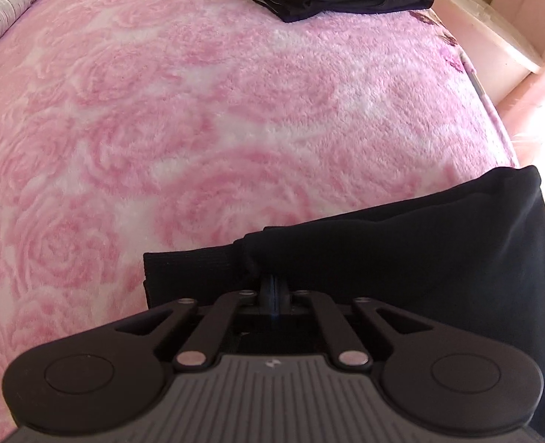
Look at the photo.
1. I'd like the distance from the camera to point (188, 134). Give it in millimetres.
Estimated at 233mm.
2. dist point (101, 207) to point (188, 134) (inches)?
I get 4.0in.
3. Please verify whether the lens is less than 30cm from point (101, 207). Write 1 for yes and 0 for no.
1
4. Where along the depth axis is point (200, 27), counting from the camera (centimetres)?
It's roughly 29.4cm from the lens.
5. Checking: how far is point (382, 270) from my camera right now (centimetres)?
Looks like 15.1cm.
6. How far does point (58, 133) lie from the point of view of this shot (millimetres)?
The camera is 231mm from point (58, 133).
